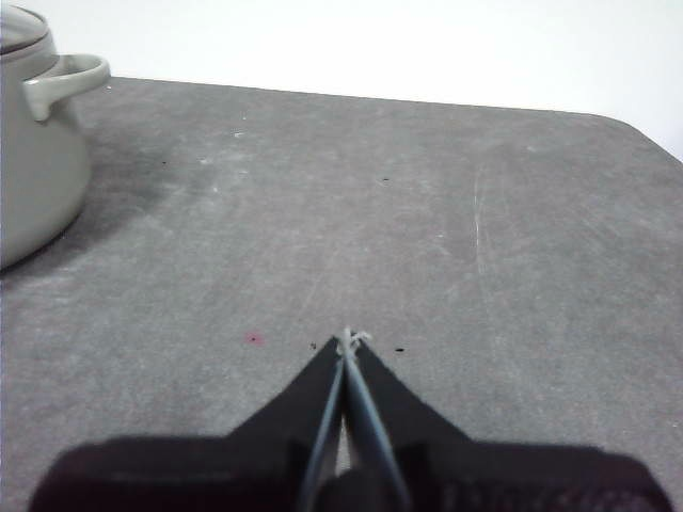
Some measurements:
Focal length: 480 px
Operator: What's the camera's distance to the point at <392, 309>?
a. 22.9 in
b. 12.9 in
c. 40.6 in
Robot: b
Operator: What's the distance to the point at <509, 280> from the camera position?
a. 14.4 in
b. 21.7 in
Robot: a
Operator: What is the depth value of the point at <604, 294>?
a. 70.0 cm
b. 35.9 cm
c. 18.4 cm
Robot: b
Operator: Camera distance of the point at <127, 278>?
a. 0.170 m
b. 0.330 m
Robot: b
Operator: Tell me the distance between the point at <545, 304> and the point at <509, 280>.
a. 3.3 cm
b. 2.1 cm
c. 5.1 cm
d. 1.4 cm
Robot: a
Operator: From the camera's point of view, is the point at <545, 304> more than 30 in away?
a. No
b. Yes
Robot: a
